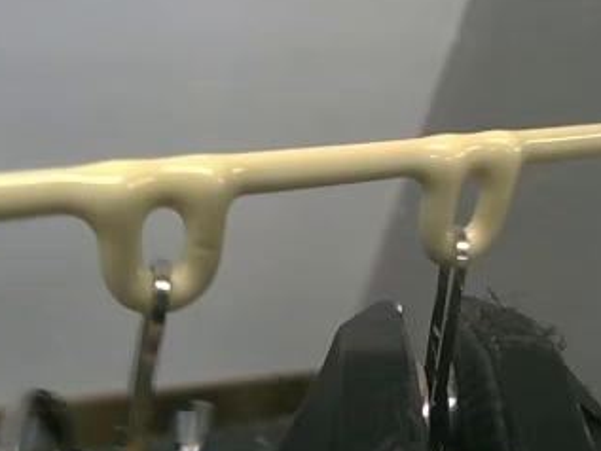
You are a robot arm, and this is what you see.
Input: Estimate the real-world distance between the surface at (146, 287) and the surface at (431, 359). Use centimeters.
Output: About 4 centimeters
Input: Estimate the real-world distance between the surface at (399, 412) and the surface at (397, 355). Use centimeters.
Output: About 1 centimeter
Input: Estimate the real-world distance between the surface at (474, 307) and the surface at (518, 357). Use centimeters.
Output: About 1 centimeter
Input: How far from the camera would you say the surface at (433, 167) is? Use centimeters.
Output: About 10 centimeters
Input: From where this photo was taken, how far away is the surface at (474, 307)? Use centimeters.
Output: About 9 centimeters
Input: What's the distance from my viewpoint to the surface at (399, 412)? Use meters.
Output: About 0.07 meters
